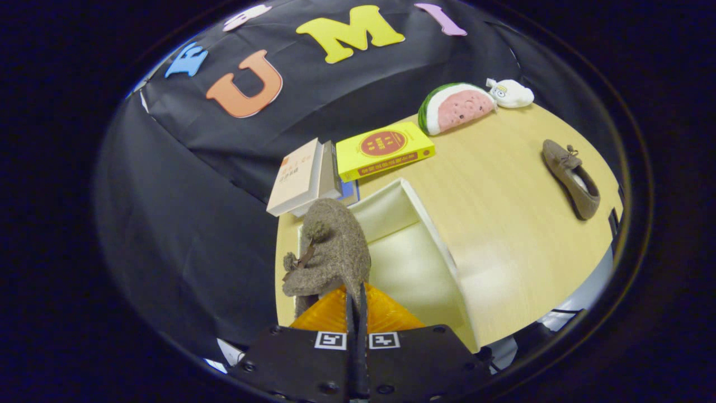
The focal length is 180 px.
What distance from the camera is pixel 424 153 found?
0.446 m

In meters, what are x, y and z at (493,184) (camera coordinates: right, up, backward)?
(0.297, 0.051, -0.329)

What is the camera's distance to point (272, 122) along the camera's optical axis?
0.612 m

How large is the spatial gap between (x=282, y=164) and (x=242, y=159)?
0.328m

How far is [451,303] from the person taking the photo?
0.237m

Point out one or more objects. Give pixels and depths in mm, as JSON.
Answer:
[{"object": "open storage box", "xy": [417, 246], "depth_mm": 341}]

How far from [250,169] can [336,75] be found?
25.25 inches

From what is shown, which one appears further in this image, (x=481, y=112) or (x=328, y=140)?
(x=328, y=140)

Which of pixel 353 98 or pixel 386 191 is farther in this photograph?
pixel 353 98

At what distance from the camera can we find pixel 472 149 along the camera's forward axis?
41.4 cm

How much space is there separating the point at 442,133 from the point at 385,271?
500 millimetres

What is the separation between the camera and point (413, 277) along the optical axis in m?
0.306

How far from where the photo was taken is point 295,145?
0.720 m

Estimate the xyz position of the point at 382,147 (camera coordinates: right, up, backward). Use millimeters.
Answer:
(52, 178, -470)

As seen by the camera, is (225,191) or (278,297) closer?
(278,297)

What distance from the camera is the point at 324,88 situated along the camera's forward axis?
1.793ft

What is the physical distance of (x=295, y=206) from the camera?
46.2 centimetres

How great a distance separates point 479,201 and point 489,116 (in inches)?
16.84
